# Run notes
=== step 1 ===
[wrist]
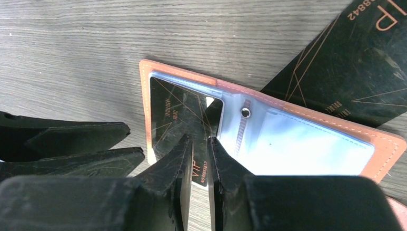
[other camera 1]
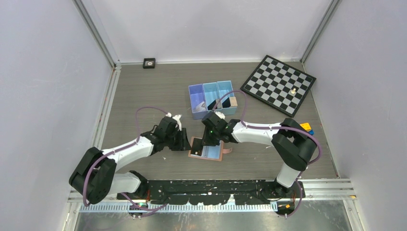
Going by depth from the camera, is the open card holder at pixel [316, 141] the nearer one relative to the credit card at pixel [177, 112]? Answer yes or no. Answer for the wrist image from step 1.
Yes.
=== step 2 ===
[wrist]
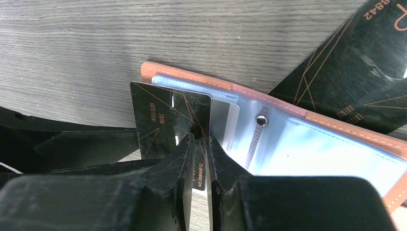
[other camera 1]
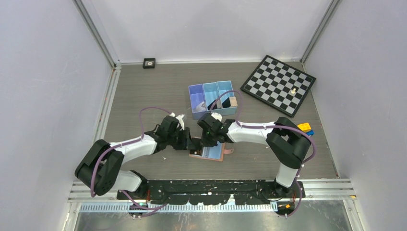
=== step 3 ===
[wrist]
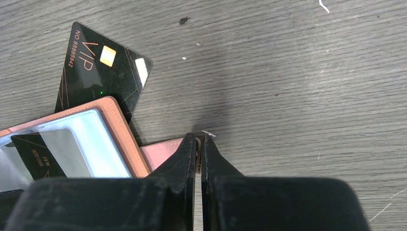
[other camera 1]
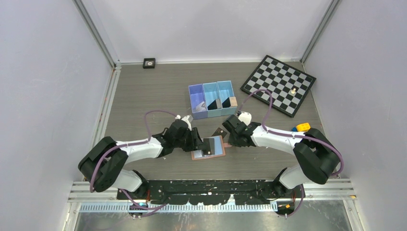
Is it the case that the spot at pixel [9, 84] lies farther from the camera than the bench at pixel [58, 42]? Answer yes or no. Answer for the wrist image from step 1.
Yes.
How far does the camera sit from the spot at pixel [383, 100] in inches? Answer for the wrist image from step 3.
Approximately 5.0 inches.
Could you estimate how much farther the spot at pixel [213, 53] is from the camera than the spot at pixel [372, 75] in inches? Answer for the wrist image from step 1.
1.3 inches.
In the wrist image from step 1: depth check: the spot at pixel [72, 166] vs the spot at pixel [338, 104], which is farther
It's the spot at pixel [72, 166].
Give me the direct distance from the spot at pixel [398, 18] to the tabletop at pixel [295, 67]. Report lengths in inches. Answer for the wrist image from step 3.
Looks like 2.0 inches.
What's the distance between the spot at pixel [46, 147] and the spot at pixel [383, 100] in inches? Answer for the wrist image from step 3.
I'd say 8.8 inches.
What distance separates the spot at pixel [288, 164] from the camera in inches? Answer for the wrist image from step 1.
Somewhere near 5.4 inches.
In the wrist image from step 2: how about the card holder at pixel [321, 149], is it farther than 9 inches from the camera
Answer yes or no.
No.
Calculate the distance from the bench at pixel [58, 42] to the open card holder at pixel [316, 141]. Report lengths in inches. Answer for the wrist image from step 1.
I'd say 8.7 inches.
